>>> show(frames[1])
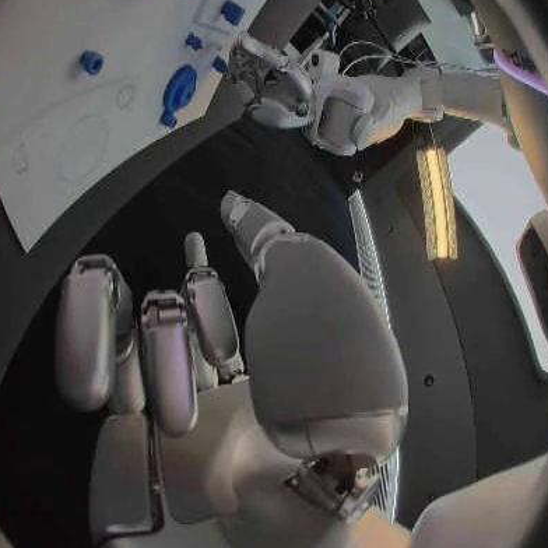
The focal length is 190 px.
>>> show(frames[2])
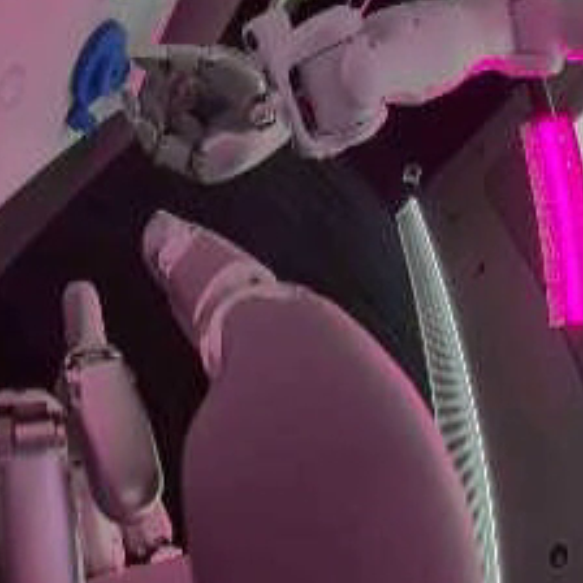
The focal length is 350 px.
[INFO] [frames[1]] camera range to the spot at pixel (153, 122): 204 mm
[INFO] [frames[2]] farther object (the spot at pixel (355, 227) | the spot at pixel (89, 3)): the spot at pixel (355, 227)
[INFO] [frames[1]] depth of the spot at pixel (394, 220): 1911 mm
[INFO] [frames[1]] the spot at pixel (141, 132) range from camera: 194 mm
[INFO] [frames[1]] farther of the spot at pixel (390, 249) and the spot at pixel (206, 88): the spot at pixel (390, 249)
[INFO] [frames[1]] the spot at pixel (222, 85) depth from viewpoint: 346 mm
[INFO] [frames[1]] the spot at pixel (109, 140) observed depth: 141 mm
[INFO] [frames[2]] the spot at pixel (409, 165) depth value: 2671 mm
